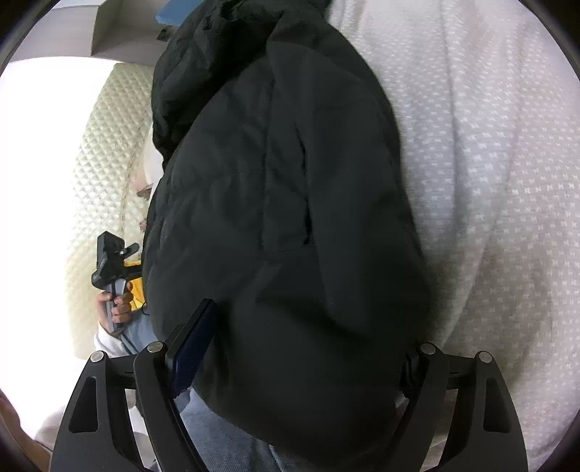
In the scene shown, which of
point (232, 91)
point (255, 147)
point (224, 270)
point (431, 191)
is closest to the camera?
point (431, 191)

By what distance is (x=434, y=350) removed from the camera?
6.7 cm

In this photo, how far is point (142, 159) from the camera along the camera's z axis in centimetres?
82.2

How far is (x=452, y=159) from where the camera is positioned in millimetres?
83

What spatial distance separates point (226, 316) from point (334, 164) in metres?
0.092

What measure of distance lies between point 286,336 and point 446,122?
132 millimetres

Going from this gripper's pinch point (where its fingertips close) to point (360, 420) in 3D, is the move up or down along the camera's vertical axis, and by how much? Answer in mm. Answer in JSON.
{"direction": "down", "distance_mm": 32}

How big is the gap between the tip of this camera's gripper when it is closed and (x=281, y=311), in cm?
3.8

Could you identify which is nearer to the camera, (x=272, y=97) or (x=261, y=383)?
(x=261, y=383)

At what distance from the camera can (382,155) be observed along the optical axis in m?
0.083

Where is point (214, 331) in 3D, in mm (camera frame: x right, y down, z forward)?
(-38, 45, 104)

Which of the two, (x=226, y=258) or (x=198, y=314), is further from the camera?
(x=226, y=258)

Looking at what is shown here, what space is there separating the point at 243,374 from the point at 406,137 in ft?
0.493

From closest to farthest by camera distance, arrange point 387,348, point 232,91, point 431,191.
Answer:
point 387,348 → point 431,191 → point 232,91

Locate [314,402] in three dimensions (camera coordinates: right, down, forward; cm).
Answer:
(1.1, 6.1, 7.0)

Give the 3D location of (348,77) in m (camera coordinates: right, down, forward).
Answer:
(0.033, -0.090, 0.093)

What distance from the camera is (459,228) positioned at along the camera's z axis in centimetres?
8.1

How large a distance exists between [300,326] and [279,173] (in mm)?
90

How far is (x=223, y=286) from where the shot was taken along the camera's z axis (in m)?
0.124

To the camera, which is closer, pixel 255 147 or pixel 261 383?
pixel 261 383

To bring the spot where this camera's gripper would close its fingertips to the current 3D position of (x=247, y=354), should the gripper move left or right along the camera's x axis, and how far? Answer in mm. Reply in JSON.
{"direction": "left", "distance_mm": 20}

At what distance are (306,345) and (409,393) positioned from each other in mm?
46

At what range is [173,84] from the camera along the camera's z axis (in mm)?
218

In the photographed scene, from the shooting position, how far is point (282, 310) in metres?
0.093

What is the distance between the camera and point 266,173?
0.453ft

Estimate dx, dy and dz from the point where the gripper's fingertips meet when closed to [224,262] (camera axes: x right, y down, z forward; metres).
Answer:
(-0.041, -0.025, 0.006)

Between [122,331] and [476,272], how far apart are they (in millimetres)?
568
